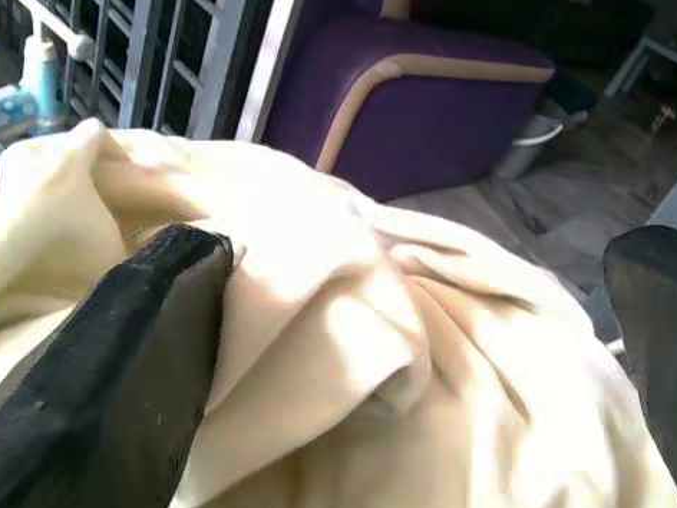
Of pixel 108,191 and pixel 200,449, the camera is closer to pixel 200,449.
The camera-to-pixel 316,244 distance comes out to 11 cm.
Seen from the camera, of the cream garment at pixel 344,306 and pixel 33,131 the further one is pixel 33,131.
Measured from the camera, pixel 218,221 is 11 cm away.
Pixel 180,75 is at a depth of 106 cm.
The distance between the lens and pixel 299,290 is 9 cm.
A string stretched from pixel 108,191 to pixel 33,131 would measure 117 cm.
